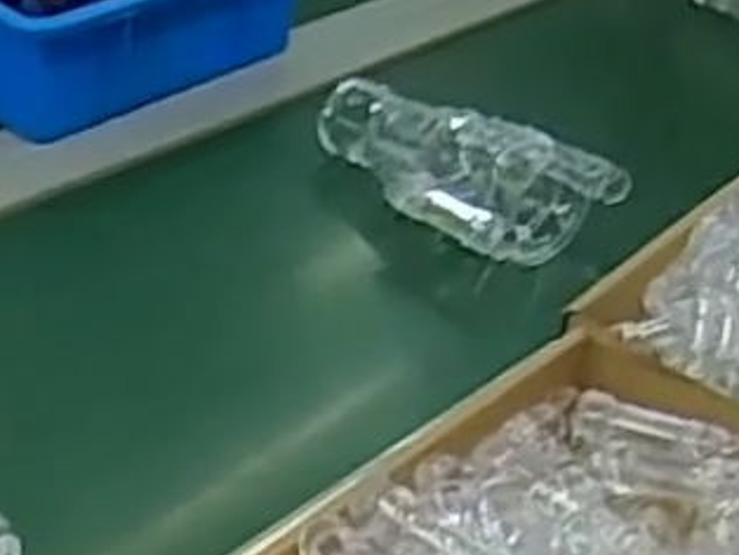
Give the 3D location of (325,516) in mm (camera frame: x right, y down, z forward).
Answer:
(-17, 95, 590)

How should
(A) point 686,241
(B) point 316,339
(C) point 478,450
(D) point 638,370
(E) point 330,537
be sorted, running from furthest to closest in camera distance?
(B) point 316,339 > (A) point 686,241 > (D) point 638,370 > (C) point 478,450 > (E) point 330,537

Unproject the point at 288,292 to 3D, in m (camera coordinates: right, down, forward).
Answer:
(-0.052, 0.010, 0.951)

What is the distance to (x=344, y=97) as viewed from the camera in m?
0.97

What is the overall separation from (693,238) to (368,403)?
23.1 cm

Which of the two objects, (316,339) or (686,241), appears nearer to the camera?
(686,241)

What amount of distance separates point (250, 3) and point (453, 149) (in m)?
0.22

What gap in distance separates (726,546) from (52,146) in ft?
1.77

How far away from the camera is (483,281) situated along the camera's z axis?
898 millimetres

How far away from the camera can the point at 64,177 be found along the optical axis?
926 millimetres

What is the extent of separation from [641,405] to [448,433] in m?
0.11

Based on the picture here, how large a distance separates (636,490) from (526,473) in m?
0.07

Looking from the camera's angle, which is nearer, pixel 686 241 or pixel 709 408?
pixel 709 408

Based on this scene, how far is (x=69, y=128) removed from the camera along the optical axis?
967 mm

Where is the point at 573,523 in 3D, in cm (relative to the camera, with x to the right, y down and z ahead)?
(8.4, 10.1, 60.7)

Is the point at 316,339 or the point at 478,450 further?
the point at 316,339

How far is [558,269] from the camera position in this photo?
3.012 ft

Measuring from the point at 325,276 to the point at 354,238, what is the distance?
0.03m

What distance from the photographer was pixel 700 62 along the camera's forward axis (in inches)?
48.98

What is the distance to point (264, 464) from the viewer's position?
0.94 metres

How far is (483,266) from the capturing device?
35.43 inches

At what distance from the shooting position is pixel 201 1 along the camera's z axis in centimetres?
99.3

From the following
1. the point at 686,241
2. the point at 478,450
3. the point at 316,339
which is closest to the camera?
the point at 478,450
